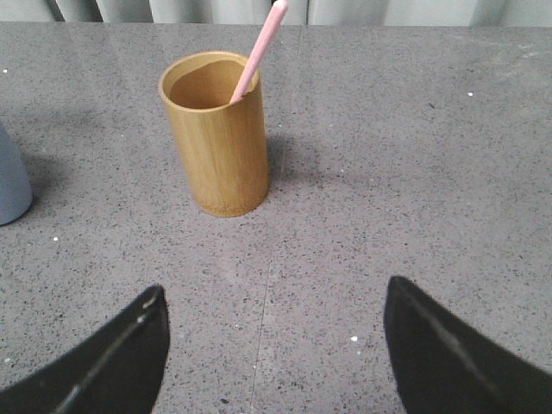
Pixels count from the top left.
**sideways move needed to align with the bamboo cylinder in cm?**
left 4.6

**Suppose you drive the end effector forward by 13 cm. Would you still come up short of the bamboo cylinder? Return a boolean.**
True

